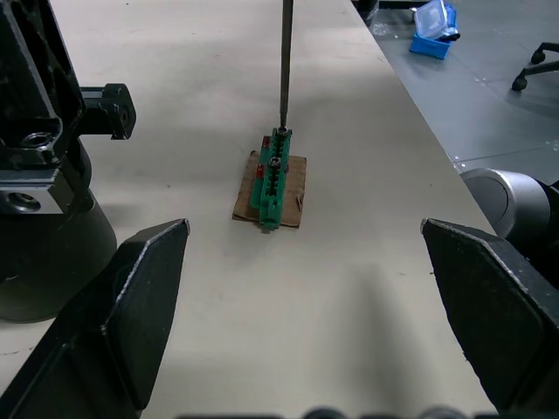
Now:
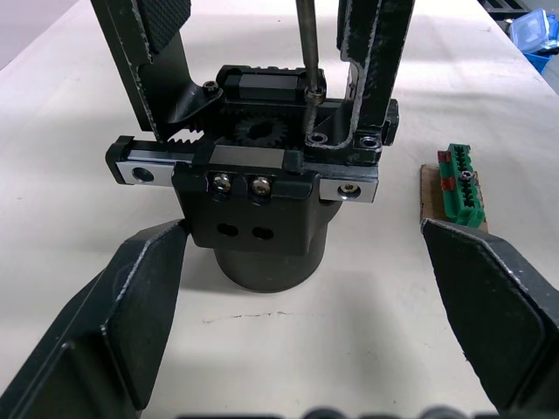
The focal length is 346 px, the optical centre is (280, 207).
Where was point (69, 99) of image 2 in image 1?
out of view
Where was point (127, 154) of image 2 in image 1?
out of view
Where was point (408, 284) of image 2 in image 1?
[203, 289]
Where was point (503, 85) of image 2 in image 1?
[348, 66]
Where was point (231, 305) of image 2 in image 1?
out of view
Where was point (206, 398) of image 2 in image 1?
out of view
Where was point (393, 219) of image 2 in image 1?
[203, 217]
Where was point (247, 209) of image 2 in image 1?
out of view
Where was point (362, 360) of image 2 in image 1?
hidden
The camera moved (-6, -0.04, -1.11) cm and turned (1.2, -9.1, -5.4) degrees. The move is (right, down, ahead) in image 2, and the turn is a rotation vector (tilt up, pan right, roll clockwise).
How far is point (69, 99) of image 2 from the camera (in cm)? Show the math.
Match in image 1: out of view, so can't triangulate
Depth: about 22.9 cm
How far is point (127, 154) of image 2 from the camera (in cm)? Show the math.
Match in image 1: out of view, so can't triangulate
Depth: about 9.6 cm
